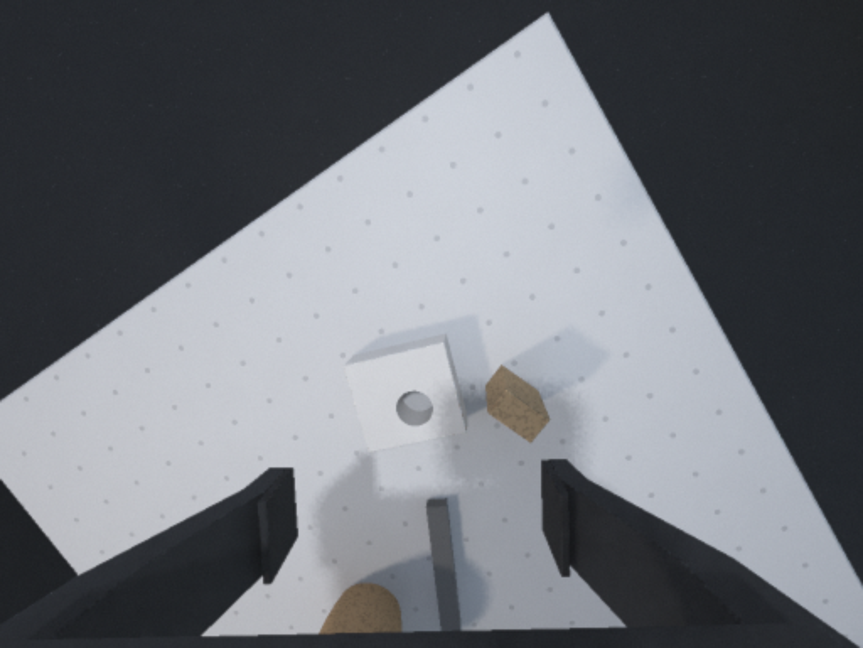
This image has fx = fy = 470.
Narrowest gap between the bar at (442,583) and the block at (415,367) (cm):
5.5
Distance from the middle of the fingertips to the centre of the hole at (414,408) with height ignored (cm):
3.1
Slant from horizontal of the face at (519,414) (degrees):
1
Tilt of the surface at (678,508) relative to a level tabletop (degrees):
0
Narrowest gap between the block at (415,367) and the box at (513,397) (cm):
1.7
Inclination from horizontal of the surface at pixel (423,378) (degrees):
0
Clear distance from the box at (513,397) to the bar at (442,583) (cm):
8.4
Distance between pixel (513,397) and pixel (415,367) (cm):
6.4
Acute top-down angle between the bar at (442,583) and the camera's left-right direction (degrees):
84
